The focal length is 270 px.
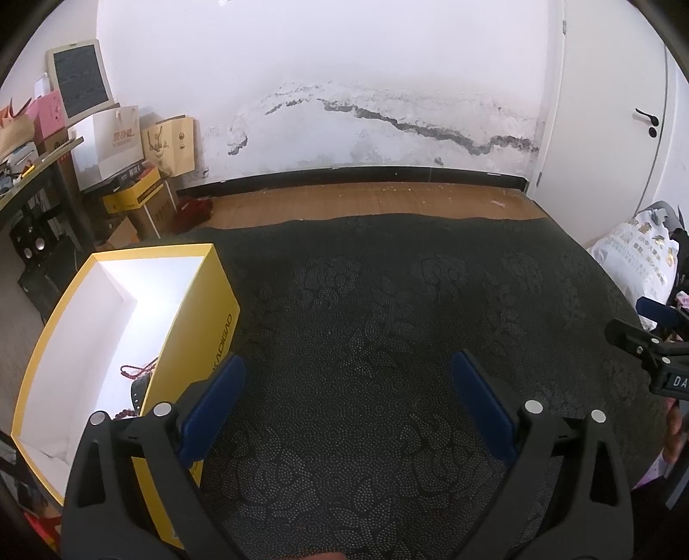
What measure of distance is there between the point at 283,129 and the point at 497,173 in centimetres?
145.2

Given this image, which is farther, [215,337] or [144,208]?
[144,208]

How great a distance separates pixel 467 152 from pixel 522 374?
1.628 m

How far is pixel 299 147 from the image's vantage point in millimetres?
1381

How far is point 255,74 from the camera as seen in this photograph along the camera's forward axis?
1025 millimetres

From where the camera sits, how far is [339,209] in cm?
134.9

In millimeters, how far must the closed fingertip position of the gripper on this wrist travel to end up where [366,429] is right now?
141

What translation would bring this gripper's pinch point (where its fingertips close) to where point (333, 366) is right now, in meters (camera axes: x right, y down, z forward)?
(-0.013, 0.057, 0.139)

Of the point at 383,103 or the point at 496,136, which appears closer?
the point at 383,103

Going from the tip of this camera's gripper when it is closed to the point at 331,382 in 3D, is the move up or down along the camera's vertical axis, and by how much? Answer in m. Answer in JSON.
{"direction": "down", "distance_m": 0.071}

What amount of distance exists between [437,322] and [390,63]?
1.434 metres

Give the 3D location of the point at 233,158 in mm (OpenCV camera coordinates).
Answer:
(-681, -728, 1361)

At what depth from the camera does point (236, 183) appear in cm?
147.4

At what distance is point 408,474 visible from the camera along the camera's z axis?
0.609 ft

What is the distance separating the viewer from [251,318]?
31.3 cm

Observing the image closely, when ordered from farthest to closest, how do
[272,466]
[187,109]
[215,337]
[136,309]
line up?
[187,109]
[136,309]
[215,337]
[272,466]

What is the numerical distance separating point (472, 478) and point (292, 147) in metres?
1.591

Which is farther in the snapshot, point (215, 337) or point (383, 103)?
point (383, 103)

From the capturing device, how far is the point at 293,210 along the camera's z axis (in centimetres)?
134.6

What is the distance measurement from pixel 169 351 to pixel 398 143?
62.10 inches

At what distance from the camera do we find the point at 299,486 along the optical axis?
0.179 metres

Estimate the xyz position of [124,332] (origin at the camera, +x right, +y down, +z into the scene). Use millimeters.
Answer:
(-326, 78, 279)

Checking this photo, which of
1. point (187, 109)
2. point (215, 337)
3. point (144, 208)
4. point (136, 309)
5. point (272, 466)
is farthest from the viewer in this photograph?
point (187, 109)

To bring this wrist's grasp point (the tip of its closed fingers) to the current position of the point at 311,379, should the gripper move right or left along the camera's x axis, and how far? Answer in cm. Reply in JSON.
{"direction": "left", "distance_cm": 3.6}

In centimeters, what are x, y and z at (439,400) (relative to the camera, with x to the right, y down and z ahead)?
(9.5, 12.3, 23.7)

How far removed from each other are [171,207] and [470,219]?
146.2cm

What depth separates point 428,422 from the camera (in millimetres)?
222
